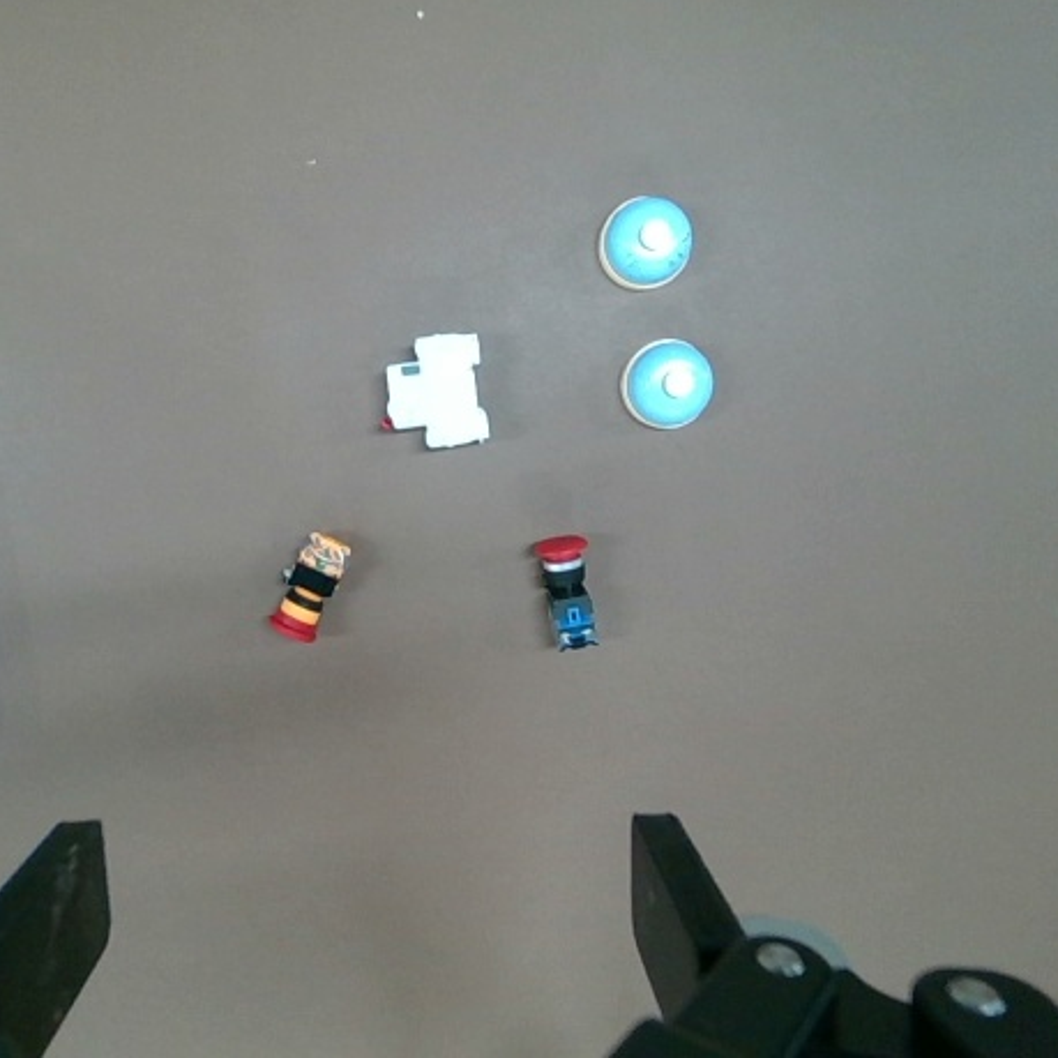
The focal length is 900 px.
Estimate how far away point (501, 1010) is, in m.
0.717
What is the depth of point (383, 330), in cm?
65.4
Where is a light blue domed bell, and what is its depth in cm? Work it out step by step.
Position in the image: (646, 233)
Edges: (645, 197), (645, 289)
Size in the image = 289 − 197 = 92 px
Actual size ≈ 6.2 cm
Depth = focal length × actual size ÷ size in the image = 900 × 6.2 ÷ 92 = 60.7 cm
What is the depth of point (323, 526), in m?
0.671
